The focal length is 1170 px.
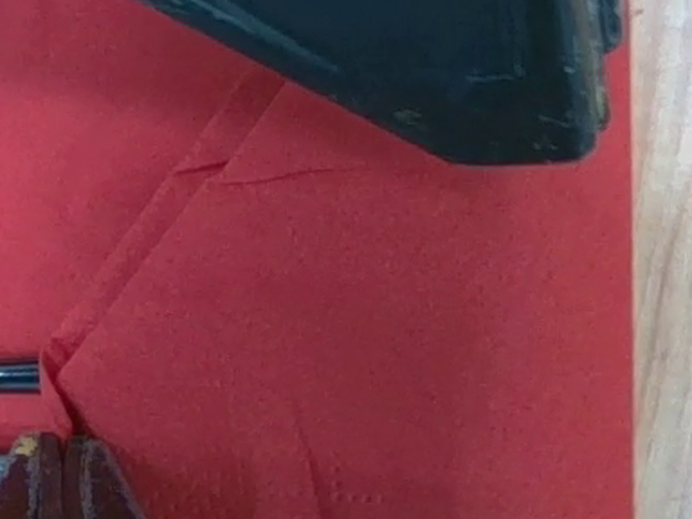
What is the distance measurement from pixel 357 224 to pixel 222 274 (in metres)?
0.020

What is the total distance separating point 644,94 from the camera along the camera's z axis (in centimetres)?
14.9

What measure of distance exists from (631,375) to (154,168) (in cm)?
6.6

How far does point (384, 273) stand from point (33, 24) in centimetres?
6.0

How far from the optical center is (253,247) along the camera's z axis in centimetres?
15.8

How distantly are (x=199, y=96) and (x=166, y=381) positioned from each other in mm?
40

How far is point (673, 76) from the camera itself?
148 mm

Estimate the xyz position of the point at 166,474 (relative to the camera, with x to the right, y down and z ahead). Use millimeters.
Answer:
(-25, 31, 164)

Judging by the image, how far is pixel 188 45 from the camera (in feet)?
0.520

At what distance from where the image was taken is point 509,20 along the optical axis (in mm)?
90

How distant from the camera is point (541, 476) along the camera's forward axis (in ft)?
0.505

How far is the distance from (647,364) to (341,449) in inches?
1.53

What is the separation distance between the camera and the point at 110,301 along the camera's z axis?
0.540 ft

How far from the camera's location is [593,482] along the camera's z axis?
0.501ft

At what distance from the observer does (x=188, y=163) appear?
16.0 cm

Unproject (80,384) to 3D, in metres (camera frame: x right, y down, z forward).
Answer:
(-0.038, 0.018, 0.166)

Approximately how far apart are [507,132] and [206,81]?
68 millimetres

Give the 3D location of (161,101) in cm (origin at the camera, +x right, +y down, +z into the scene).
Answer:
(-2.5, -2.2, 16.0)
